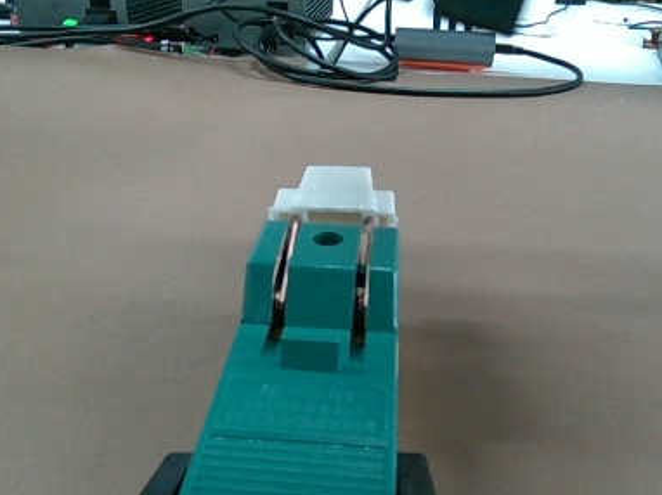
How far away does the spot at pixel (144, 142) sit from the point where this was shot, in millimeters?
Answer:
408 millimeters
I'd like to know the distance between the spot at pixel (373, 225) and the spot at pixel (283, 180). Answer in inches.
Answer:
6.4 inches
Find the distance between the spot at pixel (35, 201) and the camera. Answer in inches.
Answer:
12.9 inches
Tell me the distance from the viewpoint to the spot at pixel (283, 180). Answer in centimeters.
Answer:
35.7 centimeters
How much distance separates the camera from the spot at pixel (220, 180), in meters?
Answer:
0.357 meters
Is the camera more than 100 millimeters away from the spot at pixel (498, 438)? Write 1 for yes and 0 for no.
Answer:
1
